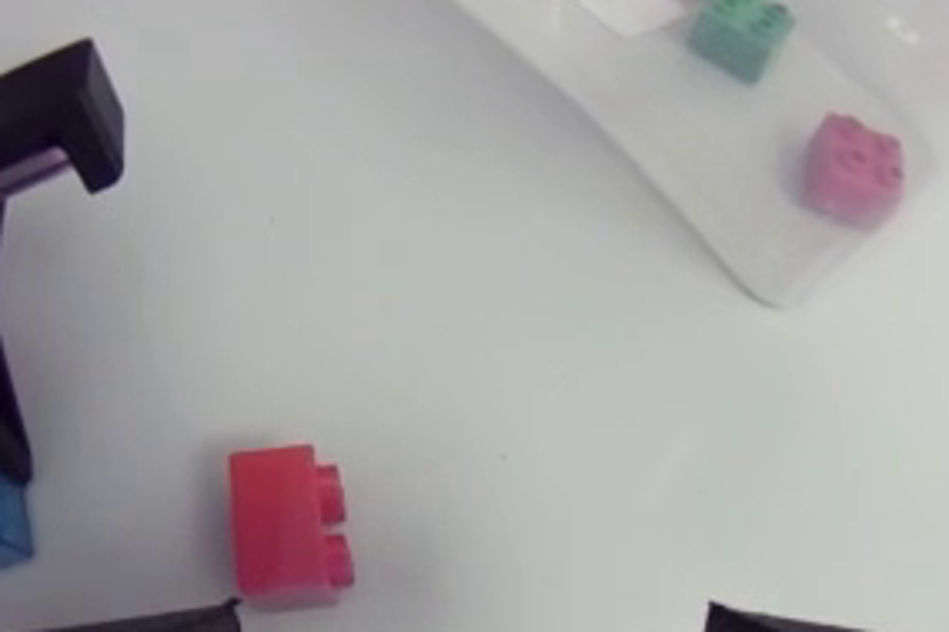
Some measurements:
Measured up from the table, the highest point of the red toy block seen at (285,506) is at 3.1 cm.
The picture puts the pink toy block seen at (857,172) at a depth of 22.6 cm.
